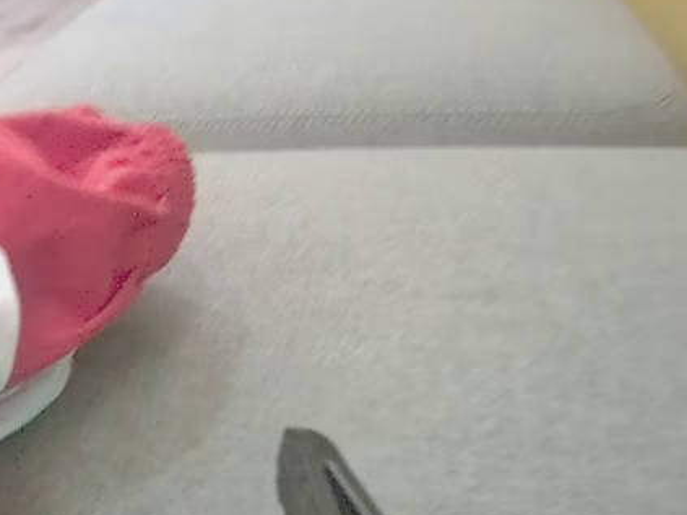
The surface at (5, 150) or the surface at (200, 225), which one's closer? surface at (5, 150)
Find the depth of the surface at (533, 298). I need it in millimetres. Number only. 275
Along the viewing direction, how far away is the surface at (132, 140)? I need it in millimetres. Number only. 248
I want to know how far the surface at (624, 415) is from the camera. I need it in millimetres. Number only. 227
